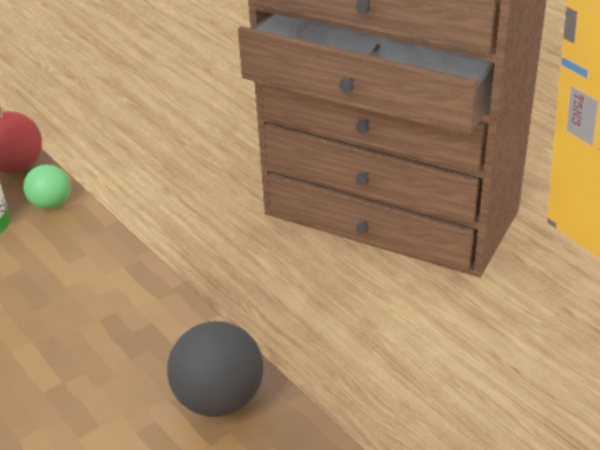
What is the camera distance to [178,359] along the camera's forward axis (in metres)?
0.640

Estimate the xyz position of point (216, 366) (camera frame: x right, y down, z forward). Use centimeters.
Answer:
(-5.5, 9.4, 62.9)

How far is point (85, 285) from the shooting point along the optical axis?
2.593ft

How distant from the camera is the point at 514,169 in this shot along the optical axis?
195.6cm

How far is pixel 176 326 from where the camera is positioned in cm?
74.7

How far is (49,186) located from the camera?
853 millimetres

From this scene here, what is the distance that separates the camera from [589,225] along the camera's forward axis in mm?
463

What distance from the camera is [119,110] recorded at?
2534 millimetres

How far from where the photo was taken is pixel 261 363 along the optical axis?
654 millimetres

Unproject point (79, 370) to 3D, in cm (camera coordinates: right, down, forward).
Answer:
(-16.3, 10.9, 71.3)

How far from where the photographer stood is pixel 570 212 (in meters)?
0.472
